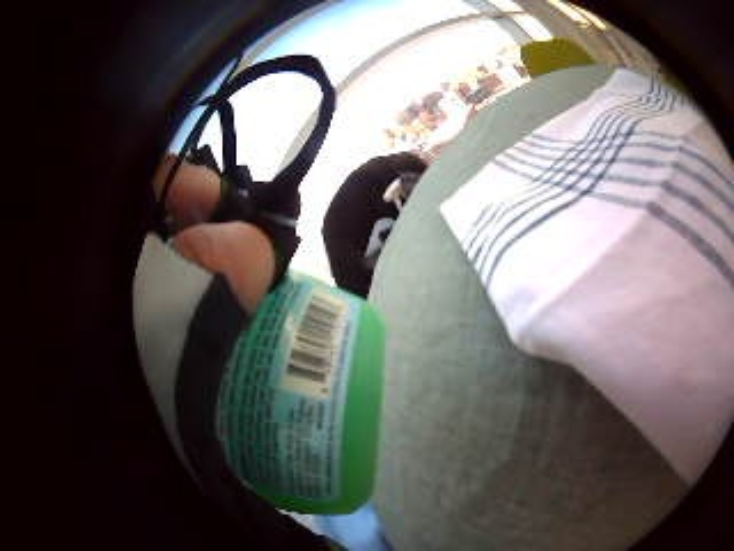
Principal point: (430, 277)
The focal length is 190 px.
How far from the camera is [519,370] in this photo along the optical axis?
0.066 meters

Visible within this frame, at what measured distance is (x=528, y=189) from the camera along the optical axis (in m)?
0.089

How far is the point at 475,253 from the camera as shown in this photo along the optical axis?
10.5 cm

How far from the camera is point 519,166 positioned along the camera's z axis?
0.105 meters

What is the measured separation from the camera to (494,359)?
77mm

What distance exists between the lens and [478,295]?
0.102 m

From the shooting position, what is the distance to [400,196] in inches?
14.60

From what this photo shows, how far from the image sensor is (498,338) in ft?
0.266

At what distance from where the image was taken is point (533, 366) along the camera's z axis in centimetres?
6.3
